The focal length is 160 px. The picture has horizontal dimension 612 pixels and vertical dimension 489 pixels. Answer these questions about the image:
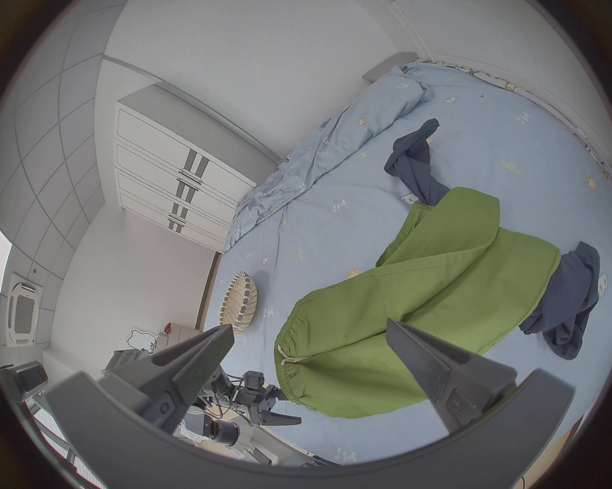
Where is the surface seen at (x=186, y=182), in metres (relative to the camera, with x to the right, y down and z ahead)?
(-1.139, -0.601, 1.313)

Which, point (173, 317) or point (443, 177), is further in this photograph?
point (173, 317)

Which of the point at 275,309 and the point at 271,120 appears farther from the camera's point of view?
the point at 271,120

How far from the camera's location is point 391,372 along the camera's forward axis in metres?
0.208

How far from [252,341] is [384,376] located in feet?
1.572

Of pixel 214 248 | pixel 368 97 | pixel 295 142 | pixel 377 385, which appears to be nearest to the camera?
pixel 377 385

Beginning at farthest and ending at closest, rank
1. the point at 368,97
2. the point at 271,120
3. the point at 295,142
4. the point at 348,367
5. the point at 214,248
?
the point at 214,248
the point at 295,142
the point at 271,120
the point at 368,97
the point at 348,367

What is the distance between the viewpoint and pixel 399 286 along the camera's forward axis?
229mm

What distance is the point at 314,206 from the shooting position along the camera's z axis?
613 mm

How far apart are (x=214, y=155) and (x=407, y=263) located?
148.0cm

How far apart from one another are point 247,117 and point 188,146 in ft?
2.072

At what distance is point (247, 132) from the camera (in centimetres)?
141.7

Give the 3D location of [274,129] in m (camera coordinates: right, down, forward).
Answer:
(-0.297, -1.125, 1.398)

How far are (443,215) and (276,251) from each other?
58.1cm

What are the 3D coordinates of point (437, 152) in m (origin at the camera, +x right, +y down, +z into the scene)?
(0.334, -0.234, 0.312)

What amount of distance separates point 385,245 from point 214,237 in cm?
226.1

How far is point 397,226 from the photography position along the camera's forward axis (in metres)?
0.336

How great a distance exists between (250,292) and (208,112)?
1726mm

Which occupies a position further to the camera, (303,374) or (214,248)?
(214,248)

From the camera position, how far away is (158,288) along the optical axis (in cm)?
229.9

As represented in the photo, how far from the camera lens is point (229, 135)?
1.328m

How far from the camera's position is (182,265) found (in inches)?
106.81

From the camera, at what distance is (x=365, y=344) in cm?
23.6
